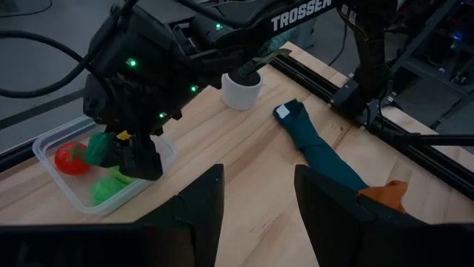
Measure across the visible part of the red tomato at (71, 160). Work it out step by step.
Actual span ~ 5.2 cm
Opposite edges: (68, 143), (74, 174)
Span in pixels = sqrt((74 - 68)**2 + (174 - 143)**2) = 32 px
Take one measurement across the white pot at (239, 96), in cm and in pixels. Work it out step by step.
Actual span ~ 9.4 cm
Opposite edges: (221, 91), (259, 91)
Span in pixels = 259 - 221 = 38 px
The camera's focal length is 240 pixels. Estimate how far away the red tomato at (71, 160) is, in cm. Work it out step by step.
Depth = focal length * actual span / span in pixels = 240 * 5.2 / 32 = 39.0 cm
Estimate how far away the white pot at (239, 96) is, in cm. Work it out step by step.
Depth = focal length * actual span / span in pixels = 240 * 9.4 / 38 = 59.4 cm
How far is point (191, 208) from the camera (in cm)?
6.5
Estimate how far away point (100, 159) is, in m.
0.354
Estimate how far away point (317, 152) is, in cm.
54.7
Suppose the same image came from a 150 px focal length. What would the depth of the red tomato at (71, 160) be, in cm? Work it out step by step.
Depth = focal length * actual span / span in pixels = 150 * 5.2 / 32 = 24.4 cm
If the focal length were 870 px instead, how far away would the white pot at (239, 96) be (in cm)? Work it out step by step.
Depth = focal length * actual span / span in pixels = 870 * 9.4 / 38 = 215.2 cm
